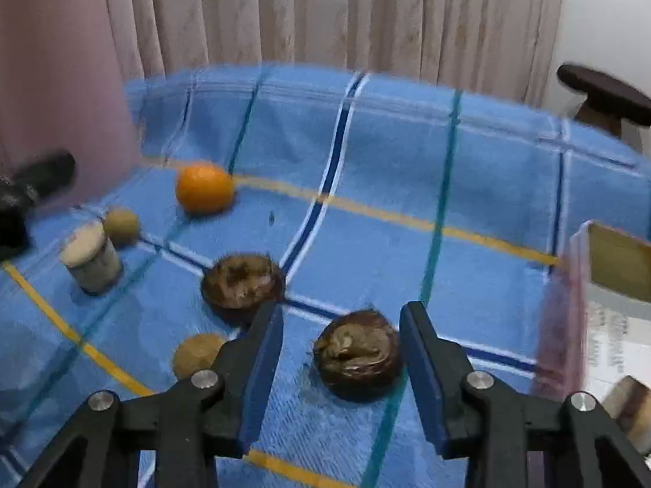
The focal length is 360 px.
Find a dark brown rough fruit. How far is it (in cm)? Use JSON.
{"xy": [358, 355], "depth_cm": 13.5}
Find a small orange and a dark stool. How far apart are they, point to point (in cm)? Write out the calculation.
Small orange: at (203, 186), depth: about 21.9 cm
Dark stool: at (611, 102), depth: about 130.7 cm
Gap in the image plane: about 153.0 cm
Depth gap = 130.7 - 21.9 = 108.8 cm
Total distance = sqrt(gap in the image plane^2 + depth gap^2) = sqrt(153.0^2 + 108.8^2) = 187.7 cm
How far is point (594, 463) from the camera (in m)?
0.044
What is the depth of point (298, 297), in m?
0.182
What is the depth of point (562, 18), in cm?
169.3
